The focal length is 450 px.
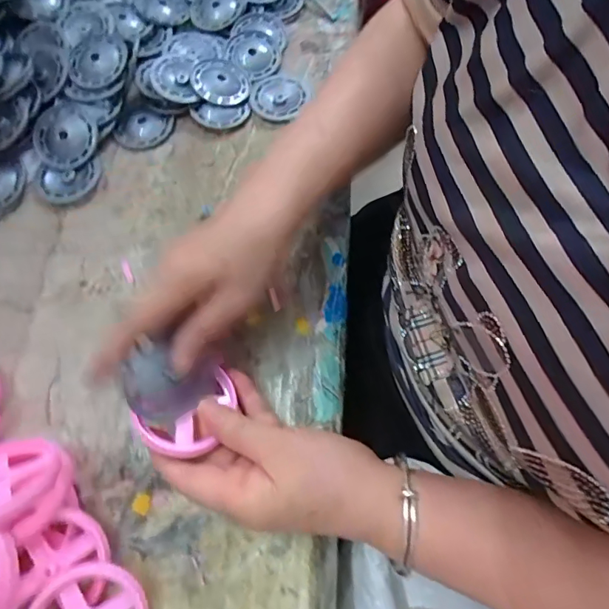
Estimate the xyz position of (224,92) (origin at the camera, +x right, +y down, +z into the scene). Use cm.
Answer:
(-7.7, -20.4, 42.3)

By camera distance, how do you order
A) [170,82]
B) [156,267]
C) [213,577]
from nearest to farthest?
1. [213,577]
2. [156,267]
3. [170,82]

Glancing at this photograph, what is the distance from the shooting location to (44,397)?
335 millimetres

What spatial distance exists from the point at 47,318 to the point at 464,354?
29.6 centimetres

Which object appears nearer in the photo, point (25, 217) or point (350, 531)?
point (350, 531)

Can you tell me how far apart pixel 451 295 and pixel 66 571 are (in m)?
0.272

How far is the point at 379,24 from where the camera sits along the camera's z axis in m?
0.325

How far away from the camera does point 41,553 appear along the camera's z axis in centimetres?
28.2

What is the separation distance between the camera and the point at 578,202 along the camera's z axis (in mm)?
193

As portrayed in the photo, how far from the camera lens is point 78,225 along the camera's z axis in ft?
1.261

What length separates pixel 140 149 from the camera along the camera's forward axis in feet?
1.352

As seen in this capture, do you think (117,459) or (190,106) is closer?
(117,459)

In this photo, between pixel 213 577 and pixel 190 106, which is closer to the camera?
pixel 213 577

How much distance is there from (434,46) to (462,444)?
0.251 meters

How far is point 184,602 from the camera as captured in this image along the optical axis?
28.8 centimetres

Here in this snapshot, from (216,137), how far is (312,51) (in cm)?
14.3

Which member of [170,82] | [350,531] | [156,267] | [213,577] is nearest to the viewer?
[350,531]

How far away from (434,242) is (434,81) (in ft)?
0.319

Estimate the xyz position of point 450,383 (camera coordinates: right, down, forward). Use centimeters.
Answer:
(9.3, 5.0, 29.5)

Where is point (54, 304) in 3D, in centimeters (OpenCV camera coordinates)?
(-19.3, -0.1, 34.9)

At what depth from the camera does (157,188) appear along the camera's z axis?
0.398 m

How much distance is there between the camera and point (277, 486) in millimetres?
254

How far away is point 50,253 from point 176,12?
0.943 ft
